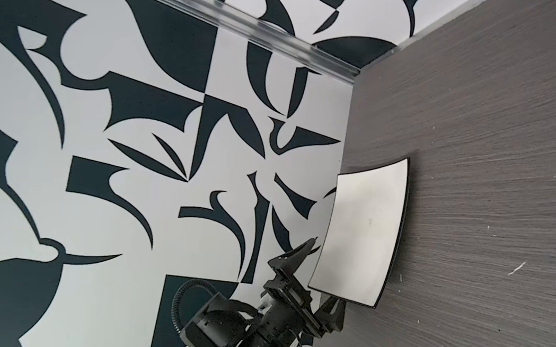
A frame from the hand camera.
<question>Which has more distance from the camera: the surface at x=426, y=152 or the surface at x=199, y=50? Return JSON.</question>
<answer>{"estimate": "surface at x=199, y=50"}</answer>
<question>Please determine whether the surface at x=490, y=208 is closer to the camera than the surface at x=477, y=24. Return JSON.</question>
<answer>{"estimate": true}</answer>
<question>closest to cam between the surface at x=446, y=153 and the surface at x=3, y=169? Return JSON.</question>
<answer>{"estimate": "surface at x=446, y=153"}</answer>
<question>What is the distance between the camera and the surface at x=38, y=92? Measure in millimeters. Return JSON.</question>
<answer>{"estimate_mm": 658}</answer>
